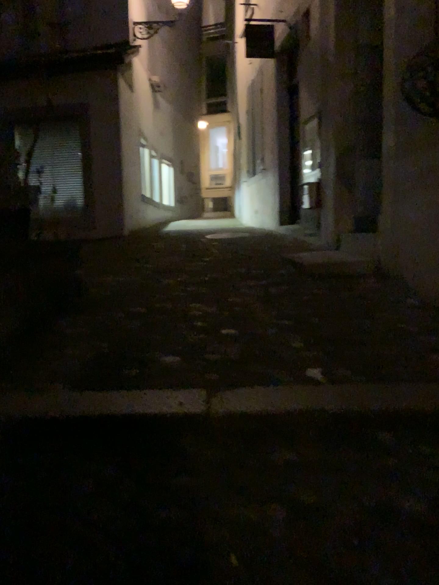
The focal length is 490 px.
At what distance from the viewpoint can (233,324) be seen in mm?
3121

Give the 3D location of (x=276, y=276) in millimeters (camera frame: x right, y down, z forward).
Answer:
(515, -85, 4312)

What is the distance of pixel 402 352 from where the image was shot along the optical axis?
2686 mm

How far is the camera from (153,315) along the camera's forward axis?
3.28 meters

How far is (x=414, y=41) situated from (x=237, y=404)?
122 inches

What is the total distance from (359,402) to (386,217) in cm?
242

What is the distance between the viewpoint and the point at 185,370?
2.45 meters

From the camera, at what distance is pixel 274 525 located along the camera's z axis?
152 centimetres

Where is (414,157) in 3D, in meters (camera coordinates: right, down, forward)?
(1.45, -0.96, 3.62)

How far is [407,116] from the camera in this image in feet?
12.1

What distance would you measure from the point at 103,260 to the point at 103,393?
2.82m

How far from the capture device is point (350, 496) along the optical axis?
1648mm

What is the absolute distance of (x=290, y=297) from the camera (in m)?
3.69

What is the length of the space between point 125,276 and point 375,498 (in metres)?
3.05

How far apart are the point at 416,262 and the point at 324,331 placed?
1133 millimetres

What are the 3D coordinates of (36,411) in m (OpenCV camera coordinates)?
(-0.77, 0.53, 2.05)

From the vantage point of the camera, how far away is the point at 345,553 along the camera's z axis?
1.43m
